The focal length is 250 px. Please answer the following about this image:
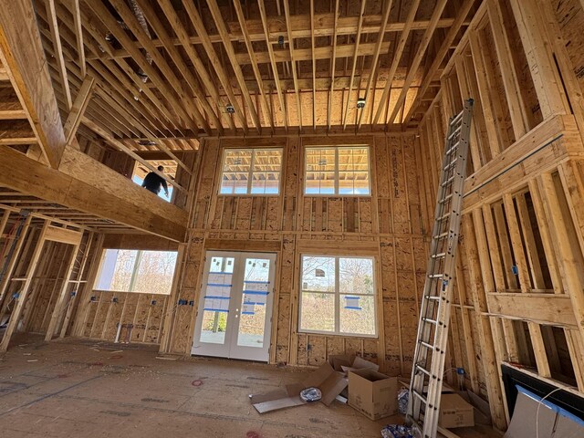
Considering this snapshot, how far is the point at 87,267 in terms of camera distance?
7543 millimetres

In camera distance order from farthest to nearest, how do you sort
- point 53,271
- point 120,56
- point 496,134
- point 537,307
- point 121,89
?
point 53,271
point 121,89
point 120,56
point 496,134
point 537,307

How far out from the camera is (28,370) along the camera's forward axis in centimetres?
443

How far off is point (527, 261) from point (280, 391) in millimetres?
4002

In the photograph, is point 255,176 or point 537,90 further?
point 255,176

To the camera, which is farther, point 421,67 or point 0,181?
point 421,67

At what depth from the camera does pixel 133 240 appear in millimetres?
7570

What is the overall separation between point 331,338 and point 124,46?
23.1 ft

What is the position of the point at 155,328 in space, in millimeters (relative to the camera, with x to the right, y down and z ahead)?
(-3738, 2988, 6820)

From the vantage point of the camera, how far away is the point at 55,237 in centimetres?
632

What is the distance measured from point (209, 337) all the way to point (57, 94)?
22.9 ft

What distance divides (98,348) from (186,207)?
13.1 feet

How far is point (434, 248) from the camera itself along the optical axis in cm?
390

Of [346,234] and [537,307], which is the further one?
[346,234]

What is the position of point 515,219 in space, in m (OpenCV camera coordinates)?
(2.79, 0.01, 3.11)

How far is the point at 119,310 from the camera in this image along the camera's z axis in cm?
704

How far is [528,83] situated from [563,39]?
0.49 m

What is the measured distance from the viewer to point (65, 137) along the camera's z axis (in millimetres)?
3438

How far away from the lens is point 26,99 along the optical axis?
2.10 meters

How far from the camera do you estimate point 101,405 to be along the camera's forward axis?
134 inches

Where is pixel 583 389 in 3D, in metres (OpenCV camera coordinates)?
(2.64, 1.54, 2.25)

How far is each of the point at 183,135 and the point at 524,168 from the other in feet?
25.5

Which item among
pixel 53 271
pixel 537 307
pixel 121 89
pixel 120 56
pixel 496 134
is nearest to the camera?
pixel 537 307
